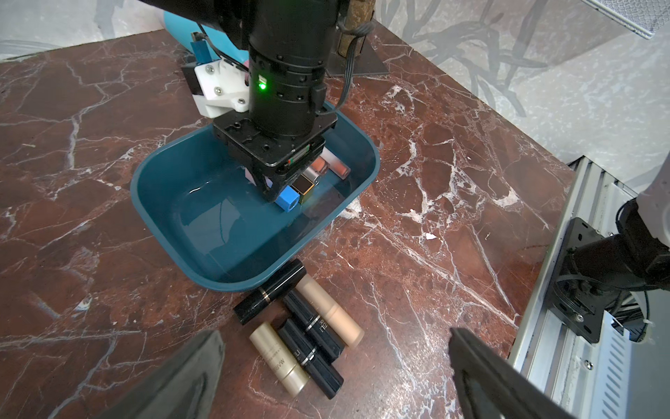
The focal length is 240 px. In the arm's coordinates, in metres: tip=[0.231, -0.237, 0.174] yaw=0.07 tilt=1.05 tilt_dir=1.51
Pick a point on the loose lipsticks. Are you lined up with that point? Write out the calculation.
Loose lipsticks: at (328, 313)
Going straight down, the gripper lands at: (298, 355)
Gap right in the picture ≈ 0.030 m
Gap up in the picture ≈ 0.035 m
Picture right, in the arm's axes = (cos(yaw), sin(yaw)) = (cos(0.07), sin(0.07)) = (0.998, 0.070)
Picture up, in the arm's axes = (-sin(yaw), cos(yaw)) = (-0.070, 0.998)
Move = gap right * picture right + gap up * picture up = 0.030 * (0.998, 0.070) + 0.035 * (-0.070, 0.998) = (0.027, 0.037) m
New position = tip + move = (0.231, -0.237) + (0.027, 0.037) = (0.258, -0.200) m
Length of the move = sqrt(0.027^2 + 0.037^2) = 0.046 m
Lined up (within 0.02 m)? 0.046 >= 0.02, so no
